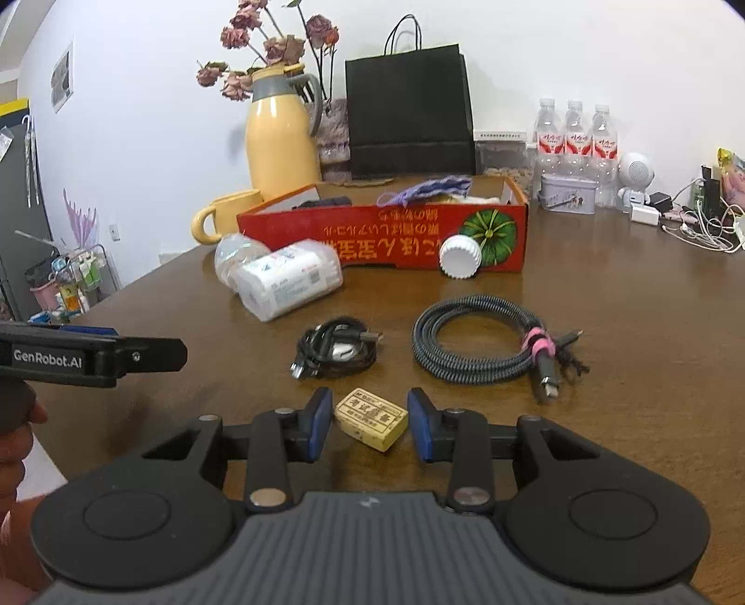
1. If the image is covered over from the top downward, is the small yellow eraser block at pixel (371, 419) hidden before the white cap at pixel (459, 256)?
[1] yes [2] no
[2] no
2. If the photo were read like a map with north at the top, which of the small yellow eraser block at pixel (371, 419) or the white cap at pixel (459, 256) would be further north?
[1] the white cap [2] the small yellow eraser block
[1] the white cap
